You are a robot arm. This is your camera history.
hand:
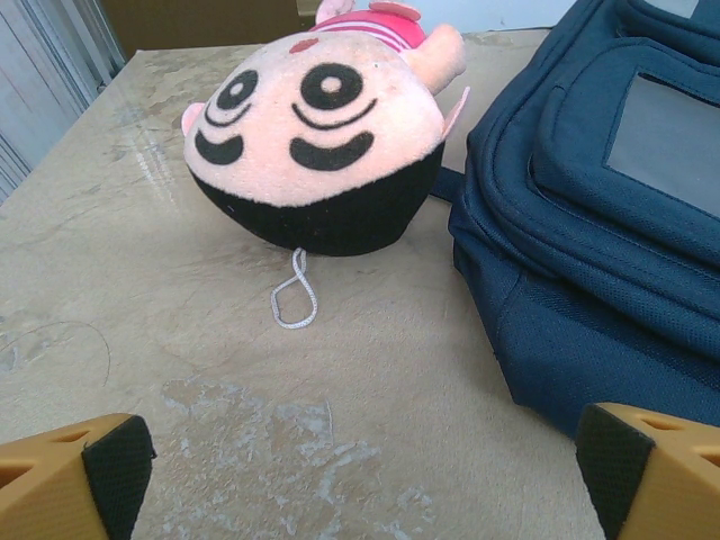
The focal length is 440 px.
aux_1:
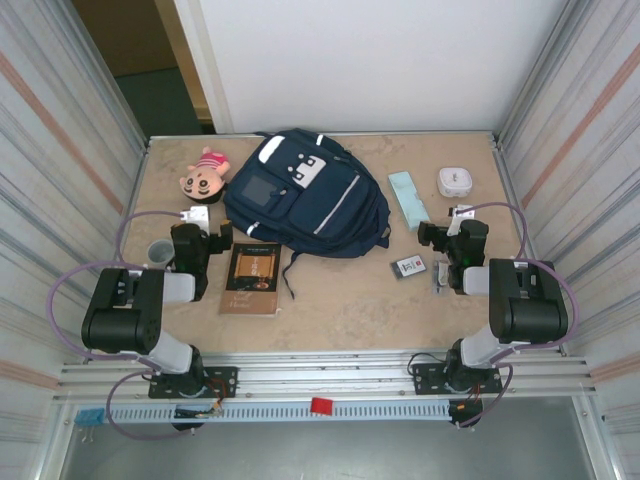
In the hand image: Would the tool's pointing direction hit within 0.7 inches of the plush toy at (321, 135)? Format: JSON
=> {"answer": false}
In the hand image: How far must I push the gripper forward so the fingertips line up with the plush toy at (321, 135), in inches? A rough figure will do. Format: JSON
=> {"answer_in": 4}
